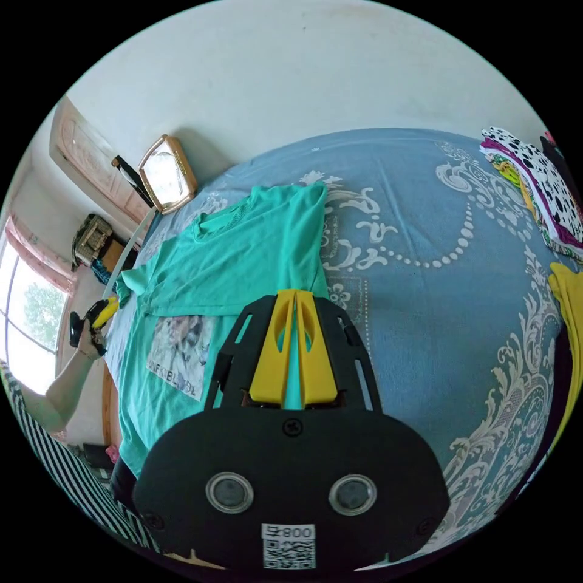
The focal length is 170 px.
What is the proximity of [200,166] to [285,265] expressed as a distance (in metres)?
0.90

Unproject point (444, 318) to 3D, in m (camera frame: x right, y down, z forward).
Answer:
(0.173, 0.026, 0.149)

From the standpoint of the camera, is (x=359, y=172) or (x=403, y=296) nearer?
(x=403, y=296)

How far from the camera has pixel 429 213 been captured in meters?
0.20

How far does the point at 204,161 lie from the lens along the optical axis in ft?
2.12

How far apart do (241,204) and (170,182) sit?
2.354 ft

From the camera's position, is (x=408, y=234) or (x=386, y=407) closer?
(x=386, y=407)

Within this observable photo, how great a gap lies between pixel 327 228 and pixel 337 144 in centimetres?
38.0

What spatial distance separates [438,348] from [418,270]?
0.10m

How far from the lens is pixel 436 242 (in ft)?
0.61

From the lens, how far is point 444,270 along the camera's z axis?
16.8 cm

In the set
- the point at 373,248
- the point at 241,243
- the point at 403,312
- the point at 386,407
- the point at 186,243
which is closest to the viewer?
the point at 386,407

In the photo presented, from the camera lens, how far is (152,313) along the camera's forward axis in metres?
0.39

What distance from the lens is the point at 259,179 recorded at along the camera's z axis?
0.46 metres

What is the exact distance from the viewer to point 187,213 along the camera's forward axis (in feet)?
2.08

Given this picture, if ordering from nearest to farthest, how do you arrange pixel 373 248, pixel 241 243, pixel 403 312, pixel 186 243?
pixel 403 312
pixel 373 248
pixel 241 243
pixel 186 243

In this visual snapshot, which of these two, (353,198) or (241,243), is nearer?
(353,198)

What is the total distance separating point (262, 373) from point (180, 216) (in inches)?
36.02

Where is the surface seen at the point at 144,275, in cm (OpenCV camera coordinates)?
(-64.8, -8.7, 56.3)

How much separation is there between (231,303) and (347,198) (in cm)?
28.5

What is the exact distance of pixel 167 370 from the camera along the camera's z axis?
0.28 m

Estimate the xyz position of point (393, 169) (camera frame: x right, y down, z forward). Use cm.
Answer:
(21.6, -27.4, 27.1)

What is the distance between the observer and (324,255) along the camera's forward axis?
0.25m
